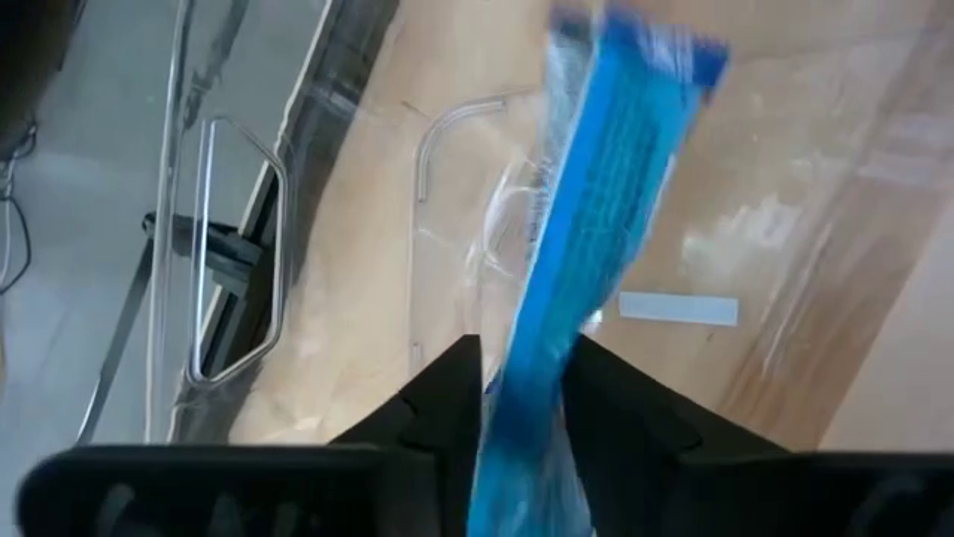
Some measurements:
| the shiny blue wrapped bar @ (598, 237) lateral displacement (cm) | 1.4 to the right |
